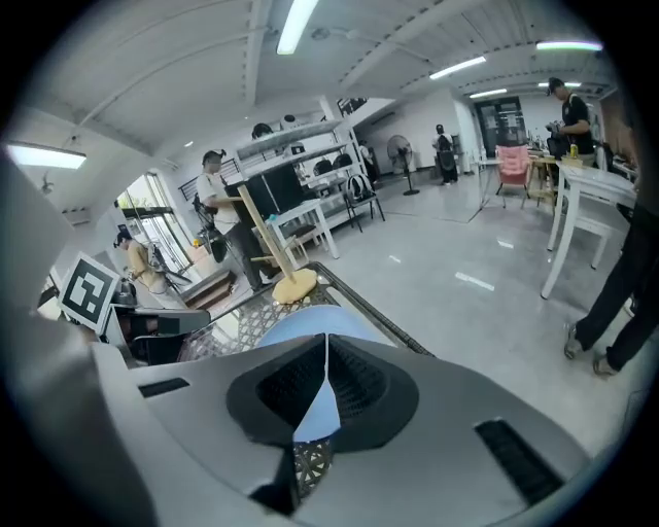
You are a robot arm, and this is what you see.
farther item, point (x=192, y=301) vs point (x=292, y=334) ... Point (x=192, y=301).
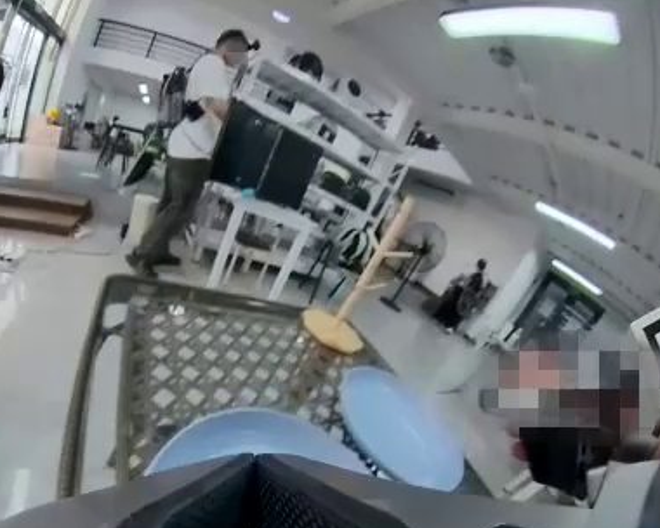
farther item, point (x=110, y=205) vs point (x=476, y=257) ... Point (x=476, y=257).
